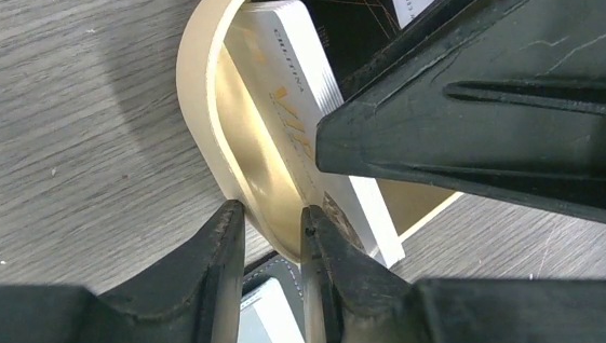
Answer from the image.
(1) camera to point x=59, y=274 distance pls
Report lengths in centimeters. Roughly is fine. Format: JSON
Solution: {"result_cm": 15}
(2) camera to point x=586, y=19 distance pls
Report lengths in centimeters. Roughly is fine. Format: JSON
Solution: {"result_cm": 9}
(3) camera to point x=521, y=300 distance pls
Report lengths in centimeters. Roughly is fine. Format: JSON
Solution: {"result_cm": 3}
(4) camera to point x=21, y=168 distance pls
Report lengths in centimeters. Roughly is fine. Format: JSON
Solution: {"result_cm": 14}
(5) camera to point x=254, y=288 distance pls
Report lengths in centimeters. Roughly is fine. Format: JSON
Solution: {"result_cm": 19}
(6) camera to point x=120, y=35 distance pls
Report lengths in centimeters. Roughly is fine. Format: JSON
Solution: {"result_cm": 14}
